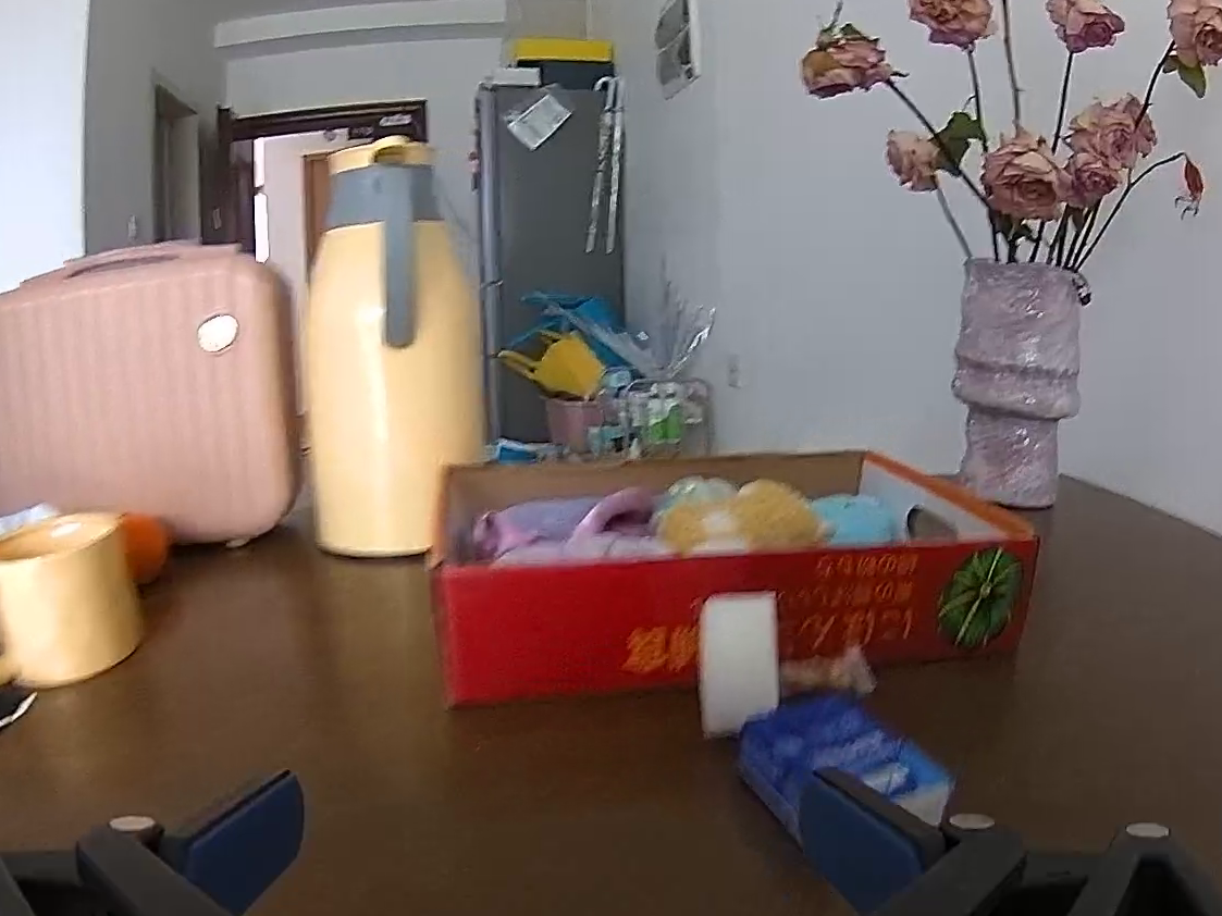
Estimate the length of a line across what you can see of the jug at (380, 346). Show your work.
Actual size ≈ 13.3 cm
Opposite edges: (305, 349), (481, 344)
Size in pixels = √((481 − 305)² + (349 − 344)²) = 176 px
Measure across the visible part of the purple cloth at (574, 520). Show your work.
Actual size ≈ 11.2 cm
Opposite edges: (474, 537), (654, 508)
Size in pixels = √((654 − 474)² + (537 − 508)²) = 182 px
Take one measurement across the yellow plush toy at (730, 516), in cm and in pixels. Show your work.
Actual size ≈ 9.6 cm
Opposite edges: (658, 522), (813, 511)
Size in pixels = √((813 − 658)² + (522 − 511)²) = 155 px
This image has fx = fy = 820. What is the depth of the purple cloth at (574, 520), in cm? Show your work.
Depth = focal length × actual size ÷ size in pixels = 820 × 11.2 ÷ 182 = 50.5 cm
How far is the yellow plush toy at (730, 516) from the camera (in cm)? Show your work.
Depth = focal length × actual size ÷ size in pixels = 820 × 9.6 ÷ 155 = 50.8 cm
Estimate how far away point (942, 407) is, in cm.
118.3
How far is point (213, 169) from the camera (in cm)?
370.3
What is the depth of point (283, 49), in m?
3.87
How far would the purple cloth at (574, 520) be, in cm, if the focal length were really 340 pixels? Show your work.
Depth = focal length × actual size ÷ size in pixels = 340 × 11.2 ÷ 182 = 20.9 cm
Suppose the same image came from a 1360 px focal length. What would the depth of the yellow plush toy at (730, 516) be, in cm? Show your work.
Depth = focal length × actual size ÷ size in pixels = 1360 × 9.6 ÷ 155 = 84.2 cm
